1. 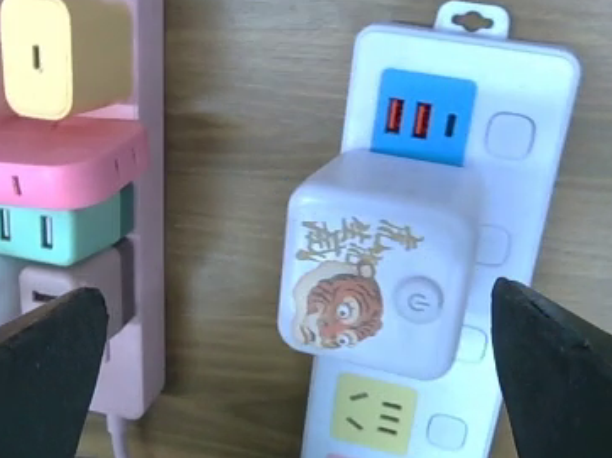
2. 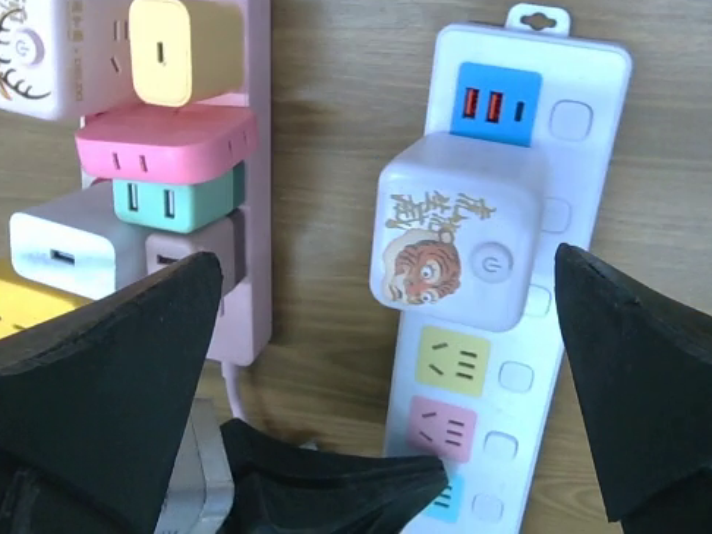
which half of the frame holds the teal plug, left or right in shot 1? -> Left.
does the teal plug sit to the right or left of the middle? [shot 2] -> Left.
